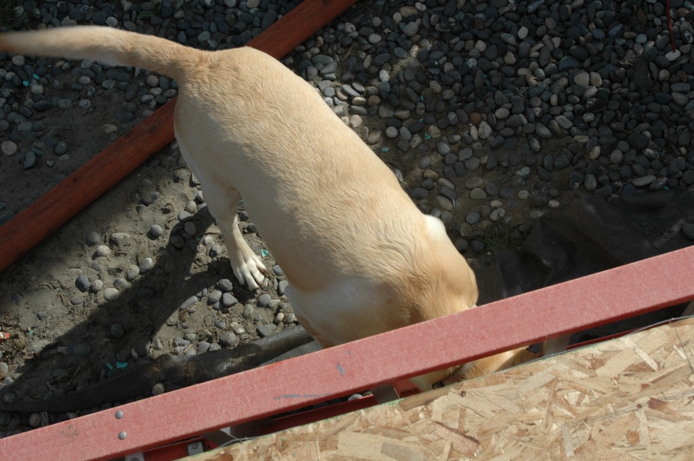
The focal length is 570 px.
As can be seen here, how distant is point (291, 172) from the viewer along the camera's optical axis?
2.42 metres

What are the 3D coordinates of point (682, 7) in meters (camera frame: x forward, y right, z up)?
(3.69, 2.16, 1.44)

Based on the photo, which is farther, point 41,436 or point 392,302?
point 392,302

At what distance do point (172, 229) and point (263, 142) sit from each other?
1393 mm

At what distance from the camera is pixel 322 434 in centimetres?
166

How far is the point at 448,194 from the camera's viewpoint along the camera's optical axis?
3.48m

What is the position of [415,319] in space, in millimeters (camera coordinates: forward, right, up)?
(2289, 272, -356)

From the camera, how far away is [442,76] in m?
3.76

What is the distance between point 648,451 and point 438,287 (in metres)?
0.96

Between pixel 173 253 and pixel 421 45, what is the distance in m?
2.13

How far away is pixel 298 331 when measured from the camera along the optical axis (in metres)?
3.20

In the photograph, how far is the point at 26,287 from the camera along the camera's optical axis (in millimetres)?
3471

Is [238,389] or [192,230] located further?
[192,230]

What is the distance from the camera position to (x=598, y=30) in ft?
12.2

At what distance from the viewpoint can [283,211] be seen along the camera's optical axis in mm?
2436

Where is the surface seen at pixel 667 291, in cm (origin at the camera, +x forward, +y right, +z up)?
(164, 92, -18)

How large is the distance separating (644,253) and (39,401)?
332 cm

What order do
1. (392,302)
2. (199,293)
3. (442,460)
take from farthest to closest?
(199,293) → (392,302) → (442,460)

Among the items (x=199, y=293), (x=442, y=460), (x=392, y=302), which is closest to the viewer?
(x=442, y=460)

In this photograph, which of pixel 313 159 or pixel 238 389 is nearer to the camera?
pixel 238 389

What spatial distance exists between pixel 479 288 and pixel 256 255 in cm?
131

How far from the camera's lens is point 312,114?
8.32ft

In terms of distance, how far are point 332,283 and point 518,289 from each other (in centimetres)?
125
